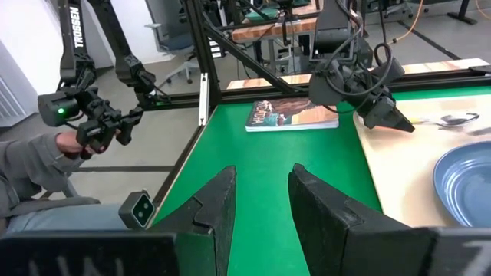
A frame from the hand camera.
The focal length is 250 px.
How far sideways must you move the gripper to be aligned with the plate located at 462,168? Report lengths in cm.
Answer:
Right by 32.7 centimeters.
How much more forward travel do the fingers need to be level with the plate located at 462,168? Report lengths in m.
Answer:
About 0.243 meters.
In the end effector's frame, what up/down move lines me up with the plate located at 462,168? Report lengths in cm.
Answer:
Down by 12.5 centimeters.
